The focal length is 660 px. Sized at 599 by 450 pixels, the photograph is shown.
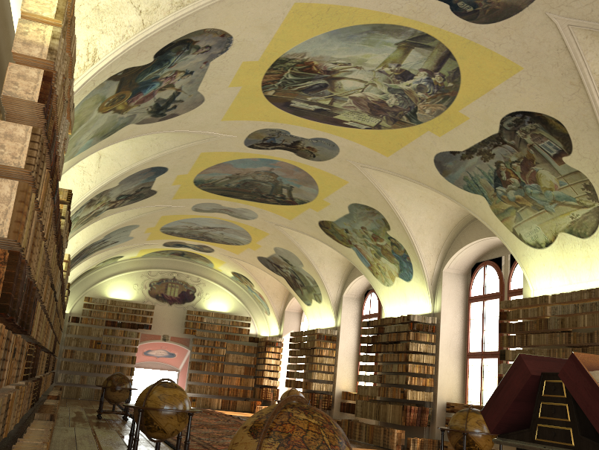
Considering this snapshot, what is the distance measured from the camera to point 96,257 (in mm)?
31078

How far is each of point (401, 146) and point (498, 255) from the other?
529cm

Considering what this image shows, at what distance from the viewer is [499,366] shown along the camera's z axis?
48.6ft

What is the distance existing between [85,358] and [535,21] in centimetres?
2757

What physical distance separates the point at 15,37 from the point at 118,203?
49.6 feet

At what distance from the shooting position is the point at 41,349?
1649 cm

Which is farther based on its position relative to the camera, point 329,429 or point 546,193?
point 546,193

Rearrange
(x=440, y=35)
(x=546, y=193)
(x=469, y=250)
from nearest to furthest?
(x=440, y=35), (x=546, y=193), (x=469, y=250)

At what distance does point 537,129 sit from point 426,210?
6256mm

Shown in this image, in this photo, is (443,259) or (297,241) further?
(297,241)

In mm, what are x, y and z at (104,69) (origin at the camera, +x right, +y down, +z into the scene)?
(-2813, -2242, 9589)

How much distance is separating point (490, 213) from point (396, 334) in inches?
226

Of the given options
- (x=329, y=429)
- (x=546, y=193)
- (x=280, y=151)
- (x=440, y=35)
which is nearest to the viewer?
(x=329, y=429)

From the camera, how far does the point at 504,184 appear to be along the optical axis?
14603 millimetres

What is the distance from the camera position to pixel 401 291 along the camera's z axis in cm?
2140

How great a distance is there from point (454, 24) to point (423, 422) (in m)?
11.9

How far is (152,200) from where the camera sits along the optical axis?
21.7 m

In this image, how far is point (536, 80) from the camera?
11.5 metres

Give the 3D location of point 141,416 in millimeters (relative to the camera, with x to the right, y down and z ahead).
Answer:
(-2458, 2987, 10347)

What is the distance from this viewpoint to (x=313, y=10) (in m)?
10.5

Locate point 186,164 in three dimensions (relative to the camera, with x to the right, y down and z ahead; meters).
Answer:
(-3.10, -1.66, 18.26)

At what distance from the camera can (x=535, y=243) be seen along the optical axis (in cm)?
1495

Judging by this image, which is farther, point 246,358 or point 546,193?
point 246,358
